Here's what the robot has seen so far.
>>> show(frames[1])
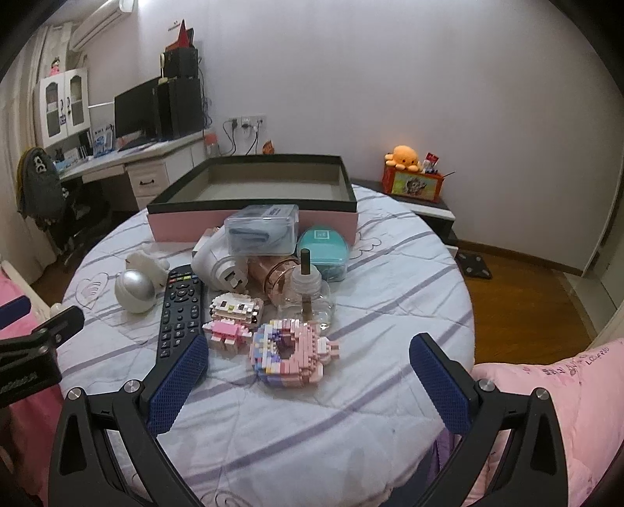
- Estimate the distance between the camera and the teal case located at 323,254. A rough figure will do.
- From the viewpoint of this photo, the teal case located at 323,254 is 236 mm away.
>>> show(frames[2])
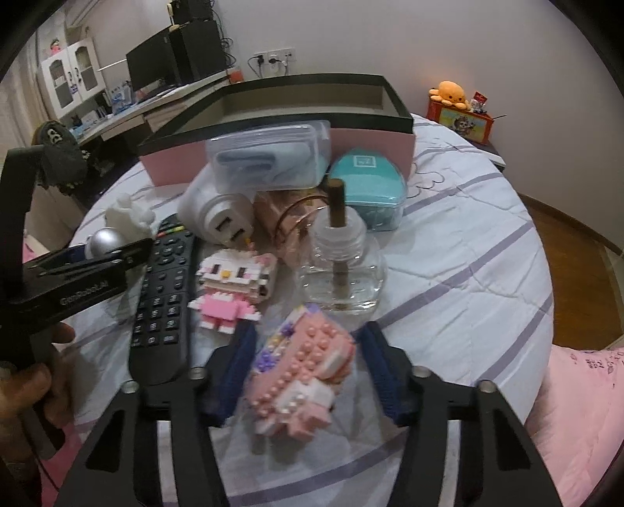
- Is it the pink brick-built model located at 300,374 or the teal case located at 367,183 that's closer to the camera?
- Comparing how far the pink brick-built model located at 300,374 and the teal case located at 367,183 are from the camera, the nearer is the pink brick-built model.
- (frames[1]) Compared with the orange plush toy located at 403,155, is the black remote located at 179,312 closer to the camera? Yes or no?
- Yes.
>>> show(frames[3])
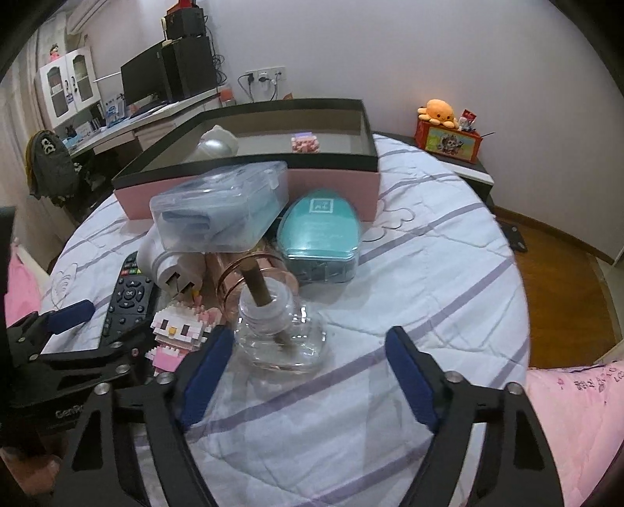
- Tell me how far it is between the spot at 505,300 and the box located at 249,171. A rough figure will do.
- The 3D distance between the spot at 505,300 and the box located at 249,171 comes to 199 mm.
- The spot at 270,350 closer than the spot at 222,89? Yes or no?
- Yes.
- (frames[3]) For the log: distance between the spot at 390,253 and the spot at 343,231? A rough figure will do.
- As the crow flies, the spot at 390,253 to the spot at 343,231 is 47 mm.
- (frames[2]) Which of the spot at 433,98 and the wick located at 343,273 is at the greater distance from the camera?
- Comparing the wick located at 343,273 and the spot at 433,98, the more distant object is the spot at 433,98.
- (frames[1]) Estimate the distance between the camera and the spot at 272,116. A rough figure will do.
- The depth of the spot at 272,116 is 1246 mm.
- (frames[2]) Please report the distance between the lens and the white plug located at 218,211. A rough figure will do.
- The white plug located at 218,211 lies at roughly 129 mm from the camera.
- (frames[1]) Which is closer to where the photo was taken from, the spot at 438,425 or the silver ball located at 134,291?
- Weighing the spot at 438,425 against the silver ball located at 134,291 for camera distance, the nearer is the spot at 438,425.
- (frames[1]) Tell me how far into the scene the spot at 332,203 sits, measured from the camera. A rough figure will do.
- The photo places the spot at 332,203 at a depth of 266 mm.
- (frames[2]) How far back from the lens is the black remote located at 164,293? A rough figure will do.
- The distance between the lens and the black remote located at 164,293 is 135 mm.
